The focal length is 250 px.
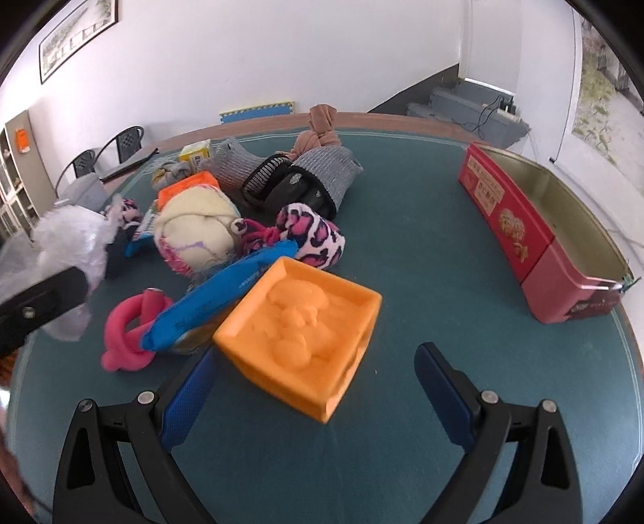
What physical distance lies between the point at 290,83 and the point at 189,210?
1.898m

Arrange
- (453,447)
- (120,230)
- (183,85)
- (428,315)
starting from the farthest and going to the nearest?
(183,85), (120,230), (428,315), (453,447)

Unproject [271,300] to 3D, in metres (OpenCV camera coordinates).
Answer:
(-0.020, 0.011, 0.107)

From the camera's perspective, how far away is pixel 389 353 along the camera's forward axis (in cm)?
13.9

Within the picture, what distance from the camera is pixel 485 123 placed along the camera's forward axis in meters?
1.027

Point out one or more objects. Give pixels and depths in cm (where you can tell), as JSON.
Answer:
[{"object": "blue packet", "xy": [226, 298], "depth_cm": 11.9}, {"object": "cream sock ball", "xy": [193, 226], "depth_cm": 15.0}, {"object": "pink knotted sock", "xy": [129, 331]}, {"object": "tan sock", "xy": [320, 133], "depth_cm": 27.9}, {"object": "black clip", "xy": [282, 181], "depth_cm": 18.6}, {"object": "orange embossed cube", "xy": [302, 335], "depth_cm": 9.4}]

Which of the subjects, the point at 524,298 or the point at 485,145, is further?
the point at 485,145

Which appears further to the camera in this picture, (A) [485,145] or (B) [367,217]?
(A) [485,145]

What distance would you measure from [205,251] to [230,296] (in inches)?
2.15

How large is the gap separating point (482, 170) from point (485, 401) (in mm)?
269

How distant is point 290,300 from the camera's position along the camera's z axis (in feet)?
0.345

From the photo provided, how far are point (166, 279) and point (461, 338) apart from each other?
0.235 meters

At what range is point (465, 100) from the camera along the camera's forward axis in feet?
3.755

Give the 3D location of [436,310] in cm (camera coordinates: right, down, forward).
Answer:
(8.3, 2.5, 15.7)

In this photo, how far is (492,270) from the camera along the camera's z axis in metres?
0.179

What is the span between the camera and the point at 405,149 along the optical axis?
1.173ft

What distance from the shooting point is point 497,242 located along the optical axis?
0.203m

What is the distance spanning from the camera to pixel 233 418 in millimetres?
115
